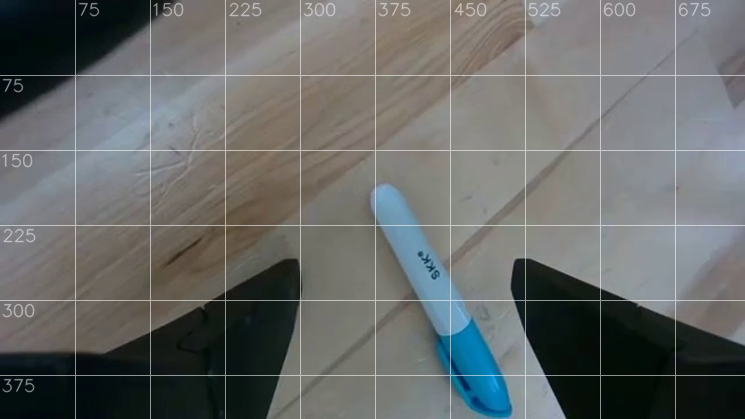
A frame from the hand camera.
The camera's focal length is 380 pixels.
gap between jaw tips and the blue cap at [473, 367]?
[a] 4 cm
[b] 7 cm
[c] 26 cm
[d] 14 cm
a
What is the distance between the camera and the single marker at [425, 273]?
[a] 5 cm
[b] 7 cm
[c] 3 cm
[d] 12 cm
d
